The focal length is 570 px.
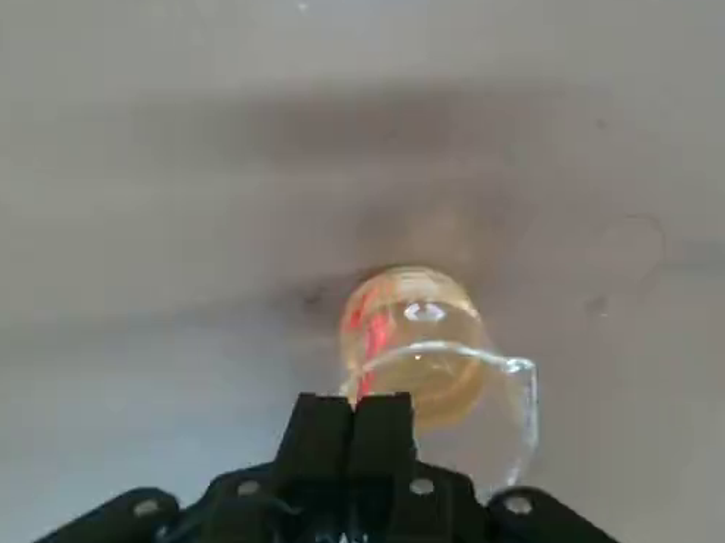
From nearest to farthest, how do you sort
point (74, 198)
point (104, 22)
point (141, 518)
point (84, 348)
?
point (141, 518), point (104, 22), point (74, 198), point (84, 348)

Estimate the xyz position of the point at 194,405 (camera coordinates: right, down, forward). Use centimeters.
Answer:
(-9.1, 7.3, 31.8)

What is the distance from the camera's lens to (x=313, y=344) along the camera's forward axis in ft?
1.00

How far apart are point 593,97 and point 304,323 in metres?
0.18

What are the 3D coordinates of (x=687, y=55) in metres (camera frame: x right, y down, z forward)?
(0.150, -0.100, 0.249)

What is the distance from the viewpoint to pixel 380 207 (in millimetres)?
275

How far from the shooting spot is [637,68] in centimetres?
25.1

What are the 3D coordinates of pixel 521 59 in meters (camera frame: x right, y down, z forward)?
(0.072, -0.096, 0.249)

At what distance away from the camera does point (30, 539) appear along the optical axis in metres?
0.35

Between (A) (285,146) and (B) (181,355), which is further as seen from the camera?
(B) (181,355)

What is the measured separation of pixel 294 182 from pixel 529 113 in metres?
0.12

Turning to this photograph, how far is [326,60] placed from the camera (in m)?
0.25

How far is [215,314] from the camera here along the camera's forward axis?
0.971ft

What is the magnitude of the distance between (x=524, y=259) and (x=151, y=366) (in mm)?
203

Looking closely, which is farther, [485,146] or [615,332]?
[615,332]

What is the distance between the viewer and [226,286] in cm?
29.0

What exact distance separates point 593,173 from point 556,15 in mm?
77

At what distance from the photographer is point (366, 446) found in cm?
11.9

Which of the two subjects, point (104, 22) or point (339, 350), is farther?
point (339, 350)

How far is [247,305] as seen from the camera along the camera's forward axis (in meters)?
0.29

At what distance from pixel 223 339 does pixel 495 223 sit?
152 millimetres

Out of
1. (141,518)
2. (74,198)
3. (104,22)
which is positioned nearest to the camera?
(141,518)

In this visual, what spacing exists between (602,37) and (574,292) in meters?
0.13
